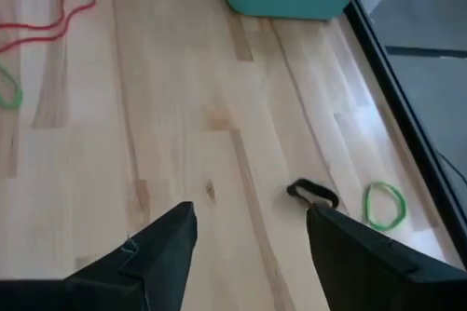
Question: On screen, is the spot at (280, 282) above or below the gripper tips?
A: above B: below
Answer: B

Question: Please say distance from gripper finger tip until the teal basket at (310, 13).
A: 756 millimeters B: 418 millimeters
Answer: B

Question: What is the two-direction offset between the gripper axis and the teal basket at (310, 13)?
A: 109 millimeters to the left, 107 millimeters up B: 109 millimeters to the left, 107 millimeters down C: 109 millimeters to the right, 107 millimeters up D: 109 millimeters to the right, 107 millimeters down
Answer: C

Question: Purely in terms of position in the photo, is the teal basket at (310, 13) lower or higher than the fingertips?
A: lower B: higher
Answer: B

